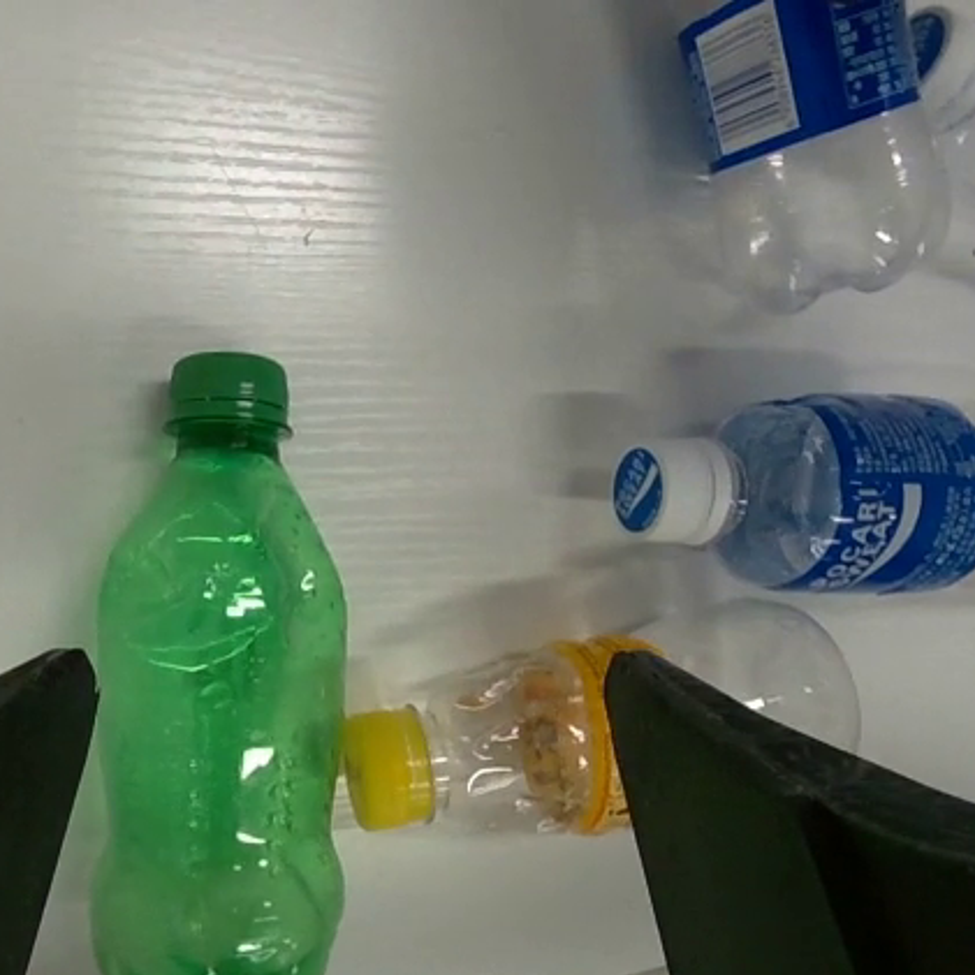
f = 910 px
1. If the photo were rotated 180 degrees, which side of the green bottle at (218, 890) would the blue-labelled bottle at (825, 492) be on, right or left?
left
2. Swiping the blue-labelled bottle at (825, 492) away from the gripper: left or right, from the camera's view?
right
